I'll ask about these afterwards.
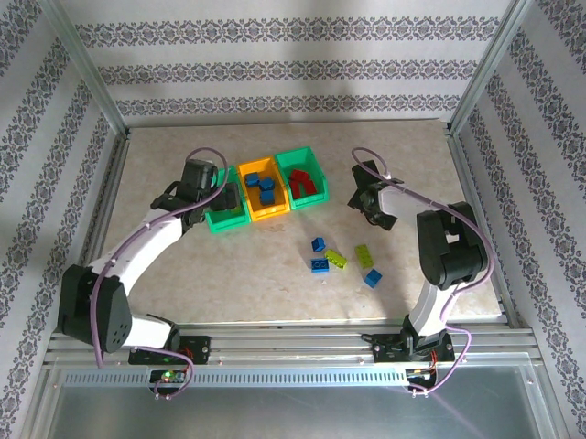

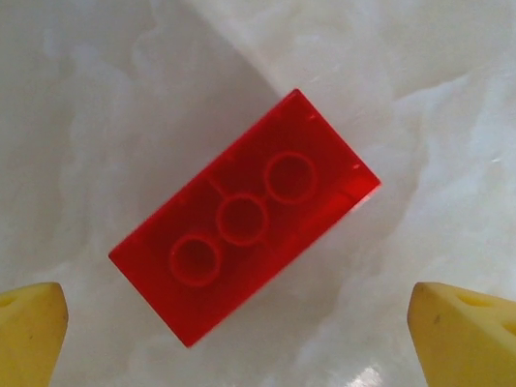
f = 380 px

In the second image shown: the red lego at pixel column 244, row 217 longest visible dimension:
6.3 centimetres.
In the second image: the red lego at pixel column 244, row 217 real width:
3.1 centimetres.
